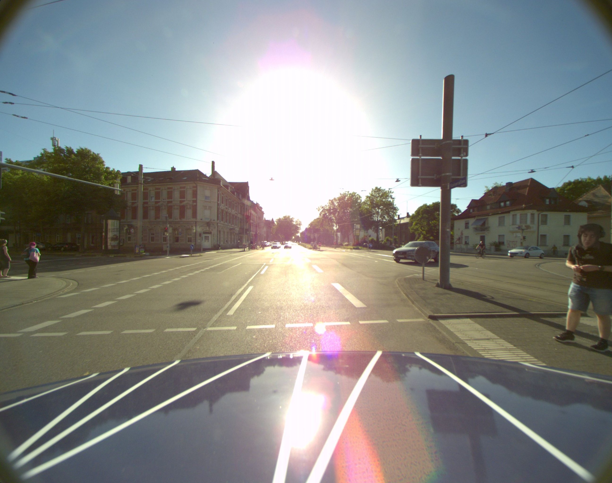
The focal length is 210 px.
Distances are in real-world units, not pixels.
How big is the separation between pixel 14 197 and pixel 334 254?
3714cm

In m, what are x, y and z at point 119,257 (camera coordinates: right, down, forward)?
(-19.34, 1.42, 22.09)

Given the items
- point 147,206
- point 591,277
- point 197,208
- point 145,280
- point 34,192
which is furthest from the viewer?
point 147,206

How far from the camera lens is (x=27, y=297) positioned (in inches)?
258

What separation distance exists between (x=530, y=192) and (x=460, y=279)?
42729 millimetres

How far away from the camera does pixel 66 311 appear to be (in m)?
5.36

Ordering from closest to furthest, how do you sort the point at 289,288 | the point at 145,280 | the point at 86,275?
the point at 289,288
the point at 145,280
the point at 86,275

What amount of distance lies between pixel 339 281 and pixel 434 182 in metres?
4.71

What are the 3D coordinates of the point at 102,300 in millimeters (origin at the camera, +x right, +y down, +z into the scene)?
(-5957, 1659, 6262)

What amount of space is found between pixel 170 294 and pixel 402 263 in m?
13.9

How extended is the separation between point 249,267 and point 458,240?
168 ft

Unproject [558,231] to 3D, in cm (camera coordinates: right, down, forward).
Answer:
(4115, -201, 3512)

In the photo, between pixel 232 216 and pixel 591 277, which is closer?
pixel 591 277

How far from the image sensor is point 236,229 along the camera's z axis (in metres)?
49.0

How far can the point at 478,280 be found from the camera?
8741 millimetres

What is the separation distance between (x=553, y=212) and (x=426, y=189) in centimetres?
4600

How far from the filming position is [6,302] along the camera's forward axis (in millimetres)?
5951

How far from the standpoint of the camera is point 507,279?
9090 mm

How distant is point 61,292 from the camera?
7281 millimetres

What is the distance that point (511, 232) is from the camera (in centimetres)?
3647

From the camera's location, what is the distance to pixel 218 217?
3747 centimetres

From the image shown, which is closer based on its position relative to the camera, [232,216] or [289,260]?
[289,260]

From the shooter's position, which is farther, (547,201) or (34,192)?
(547,201)
